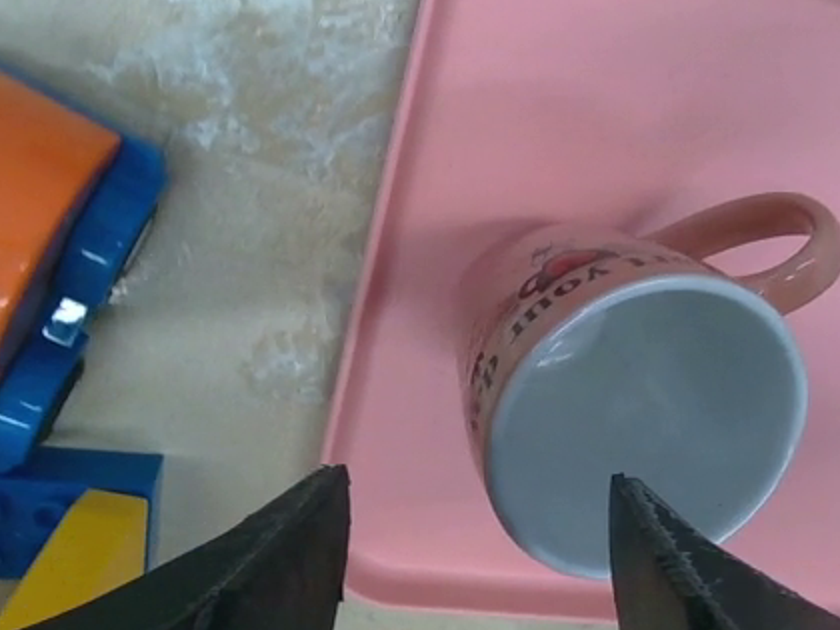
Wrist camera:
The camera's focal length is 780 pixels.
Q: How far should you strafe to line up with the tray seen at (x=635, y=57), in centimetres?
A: Right by 4.0 cm
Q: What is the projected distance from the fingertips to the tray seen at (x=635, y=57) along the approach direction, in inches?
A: Around 4.8 in
